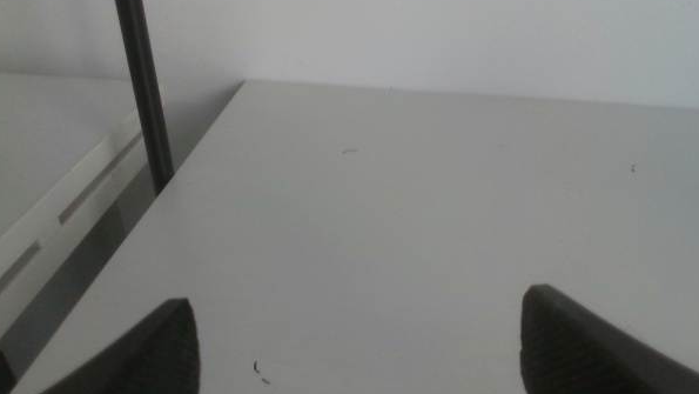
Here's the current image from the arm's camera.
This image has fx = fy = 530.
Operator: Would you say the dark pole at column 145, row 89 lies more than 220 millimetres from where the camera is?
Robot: yes
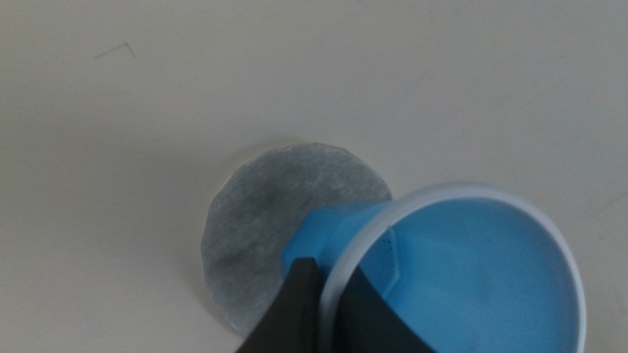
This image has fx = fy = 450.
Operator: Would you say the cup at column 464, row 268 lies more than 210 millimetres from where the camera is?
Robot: no
